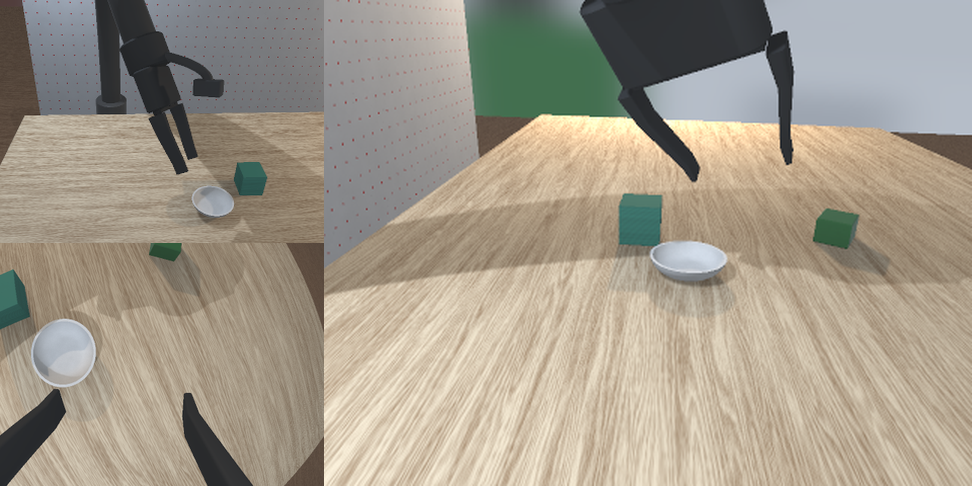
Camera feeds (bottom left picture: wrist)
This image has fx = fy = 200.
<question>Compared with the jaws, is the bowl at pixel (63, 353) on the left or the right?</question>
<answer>left</answer>
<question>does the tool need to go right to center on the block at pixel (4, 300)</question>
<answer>no</answer>
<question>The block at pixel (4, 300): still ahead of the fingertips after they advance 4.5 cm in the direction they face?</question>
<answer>yes</answer>
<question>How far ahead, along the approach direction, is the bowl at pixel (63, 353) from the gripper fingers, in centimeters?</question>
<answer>11.1</answer>
